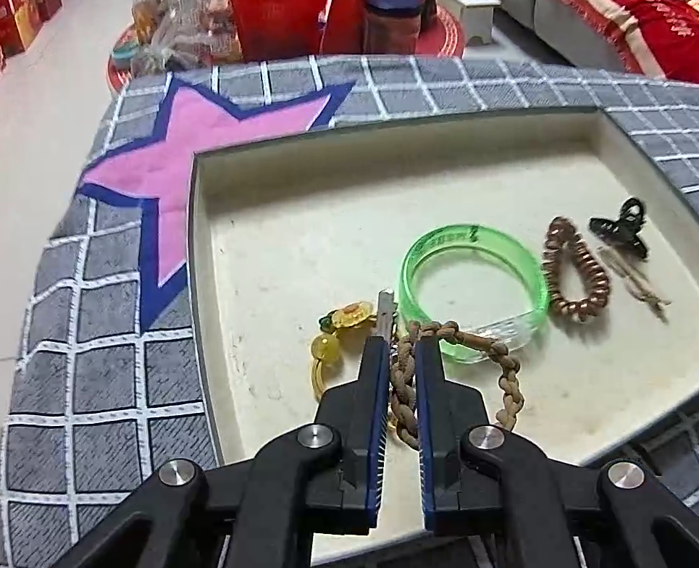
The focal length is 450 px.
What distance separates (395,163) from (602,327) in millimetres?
157

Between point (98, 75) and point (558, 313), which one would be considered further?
point (98, 75)

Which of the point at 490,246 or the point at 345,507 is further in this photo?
the point at 490,246

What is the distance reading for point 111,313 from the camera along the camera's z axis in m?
0.215

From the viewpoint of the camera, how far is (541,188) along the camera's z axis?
271mm

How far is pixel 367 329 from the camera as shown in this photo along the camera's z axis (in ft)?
0.687

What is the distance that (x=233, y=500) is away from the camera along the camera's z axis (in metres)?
0.072

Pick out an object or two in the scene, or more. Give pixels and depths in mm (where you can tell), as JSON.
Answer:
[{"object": "beige hairpin", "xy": [634, 283], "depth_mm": 226}, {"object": "floor", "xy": [0, 150]}, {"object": "brown braided bracelet", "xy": [406, 395]}, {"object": "yellow charm", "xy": [342, 321], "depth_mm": 202}, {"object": "white stool", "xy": [471, 4], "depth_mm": 1358}, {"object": "brown coil hair tie", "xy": [574, 274]}]

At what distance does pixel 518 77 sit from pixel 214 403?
0.368 meters

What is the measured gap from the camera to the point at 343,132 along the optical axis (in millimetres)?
250

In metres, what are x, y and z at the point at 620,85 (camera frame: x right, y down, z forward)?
(0.279, -0.202, 0.368)

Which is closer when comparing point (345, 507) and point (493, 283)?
point (345, 507)

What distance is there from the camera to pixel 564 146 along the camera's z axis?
0.962ft

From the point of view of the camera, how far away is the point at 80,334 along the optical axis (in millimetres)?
208

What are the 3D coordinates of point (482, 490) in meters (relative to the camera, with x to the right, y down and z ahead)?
(0.023, 0.038, 0.072)

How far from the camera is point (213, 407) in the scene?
0.528ft

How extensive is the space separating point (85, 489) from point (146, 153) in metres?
0.220

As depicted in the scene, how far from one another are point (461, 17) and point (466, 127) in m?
1.462
